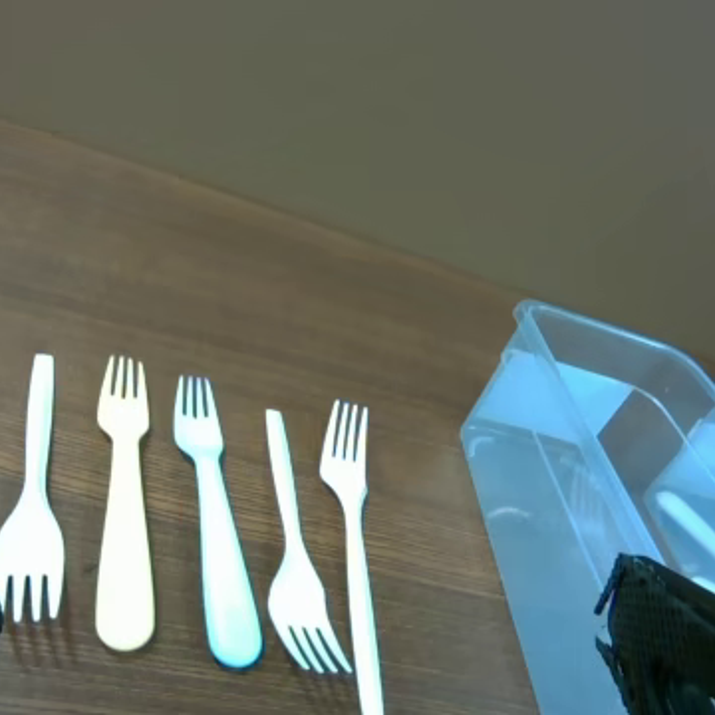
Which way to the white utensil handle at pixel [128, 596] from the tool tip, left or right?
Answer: Left.
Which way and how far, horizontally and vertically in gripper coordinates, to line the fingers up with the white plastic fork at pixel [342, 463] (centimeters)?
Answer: 1.9 centimeters to the right, then 13.8 centimeters down.
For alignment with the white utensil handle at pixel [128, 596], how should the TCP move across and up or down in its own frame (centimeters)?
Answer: 7.1 centimeters to the left, then 12.4 centimeters down.
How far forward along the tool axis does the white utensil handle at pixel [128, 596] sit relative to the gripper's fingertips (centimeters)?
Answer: About 11.6 centimeters.
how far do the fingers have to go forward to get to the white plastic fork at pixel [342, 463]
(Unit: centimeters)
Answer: About 22.6 centimeters.
